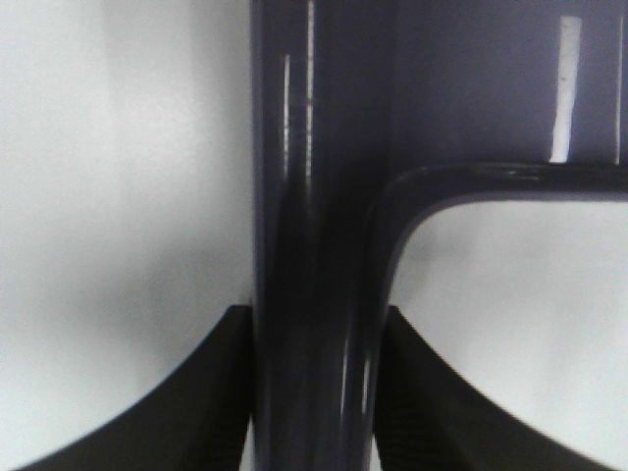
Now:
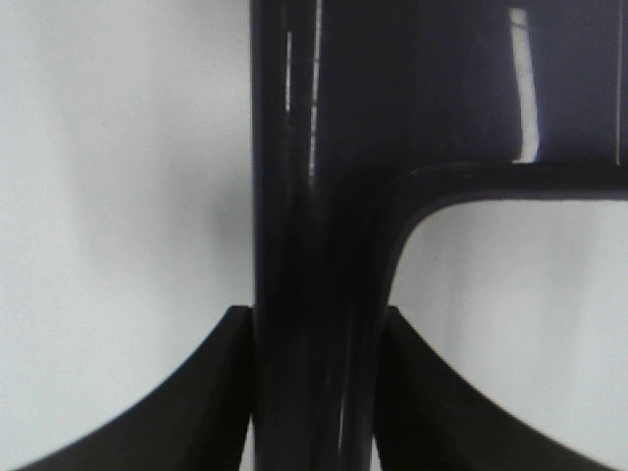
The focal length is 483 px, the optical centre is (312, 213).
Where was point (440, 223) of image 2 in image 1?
hidden
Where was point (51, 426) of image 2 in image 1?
out of view
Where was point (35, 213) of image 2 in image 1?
out of view
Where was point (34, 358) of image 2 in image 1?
out of view
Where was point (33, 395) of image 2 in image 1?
out of view
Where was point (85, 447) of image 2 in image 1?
on the gripper
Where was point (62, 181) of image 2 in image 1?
out of view
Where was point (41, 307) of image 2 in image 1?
out of view
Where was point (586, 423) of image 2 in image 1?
out of view
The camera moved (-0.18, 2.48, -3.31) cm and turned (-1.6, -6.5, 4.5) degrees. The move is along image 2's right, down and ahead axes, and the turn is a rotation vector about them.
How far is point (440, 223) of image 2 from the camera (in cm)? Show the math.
Same point in image 1: hidden, so can't triangulate
Depth ≈ 17.0 cm
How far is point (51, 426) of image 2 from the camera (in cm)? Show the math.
Same point in image 1: out of view, so can't triangulate
Depth ≈ 19.8 cm
